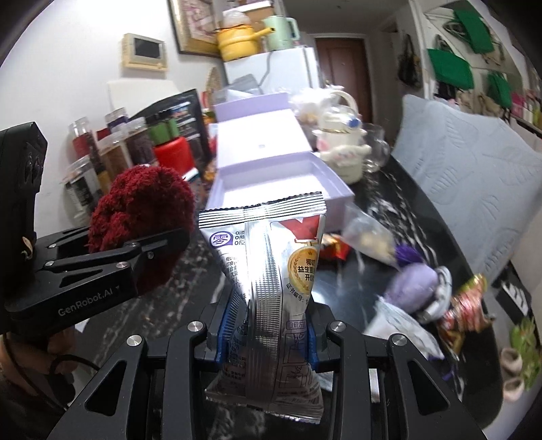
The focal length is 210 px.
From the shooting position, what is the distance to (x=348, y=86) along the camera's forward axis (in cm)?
291.0

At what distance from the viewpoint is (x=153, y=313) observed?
24.1cm

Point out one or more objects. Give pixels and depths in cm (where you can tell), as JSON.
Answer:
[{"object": "purple pouch", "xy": [413, 284], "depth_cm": 15.7}, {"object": "clear bag", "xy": [369, 240]}, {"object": "silver snack pouch", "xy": [271, 288], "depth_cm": 8.1}]

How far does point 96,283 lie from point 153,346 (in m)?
0.041

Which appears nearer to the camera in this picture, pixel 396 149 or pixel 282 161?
pixel 282 161

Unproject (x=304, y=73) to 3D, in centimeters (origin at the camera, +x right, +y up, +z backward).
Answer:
(20.4, 85.6, -88.1)

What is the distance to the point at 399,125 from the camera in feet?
7.318

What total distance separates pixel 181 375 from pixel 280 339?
4.2cm

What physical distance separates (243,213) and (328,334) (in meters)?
0.070

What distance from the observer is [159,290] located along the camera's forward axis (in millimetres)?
273

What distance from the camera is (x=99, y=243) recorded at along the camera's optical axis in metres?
0.114

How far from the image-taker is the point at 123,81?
414 mm

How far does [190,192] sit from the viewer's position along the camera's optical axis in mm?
152

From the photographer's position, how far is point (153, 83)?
54.2 cm

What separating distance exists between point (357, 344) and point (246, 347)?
45 millimetres

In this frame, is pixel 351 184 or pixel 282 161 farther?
pixel 282 161

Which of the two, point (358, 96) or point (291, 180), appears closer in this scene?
point (291, 180)

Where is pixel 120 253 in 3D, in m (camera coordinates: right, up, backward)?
(-0.084, -0.013, -0.098)
